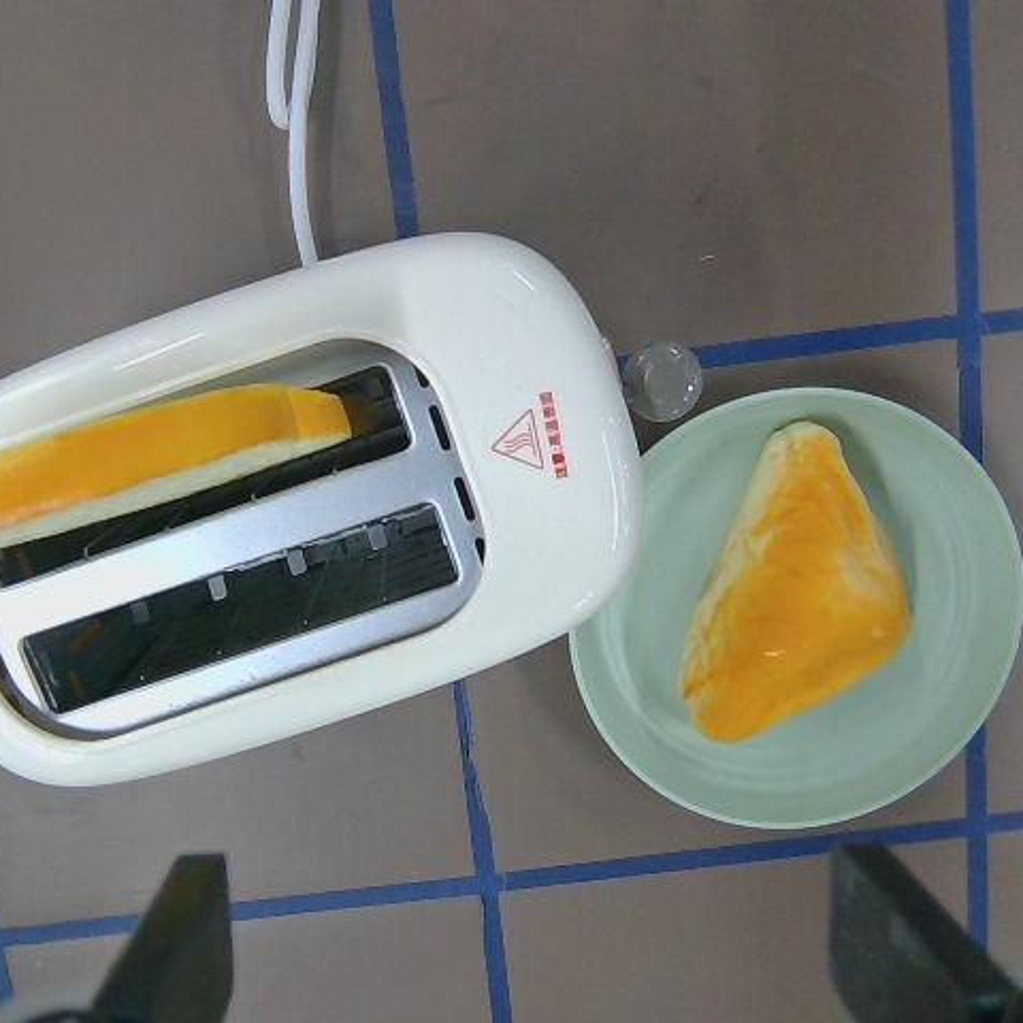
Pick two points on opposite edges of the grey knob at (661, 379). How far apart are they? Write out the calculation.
Physical size ≈ 2.5 cm
Endpoints: (661, 342), (661, 423)
Size in the image = 423 - 342 = 81 px
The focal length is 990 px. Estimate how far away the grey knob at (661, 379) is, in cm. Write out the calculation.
Distance from the camera = focal length × physical size / size in the image = 990 × 2.5 / 81 = 30.6 cm
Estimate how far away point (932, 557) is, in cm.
44.3
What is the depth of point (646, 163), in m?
0.419
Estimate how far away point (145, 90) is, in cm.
41.3
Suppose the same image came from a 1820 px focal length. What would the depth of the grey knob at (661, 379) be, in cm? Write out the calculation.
Distance from the camera = focal length × physical size / size in the image = 1820 × 2.5 / 81 = 56.2 cm
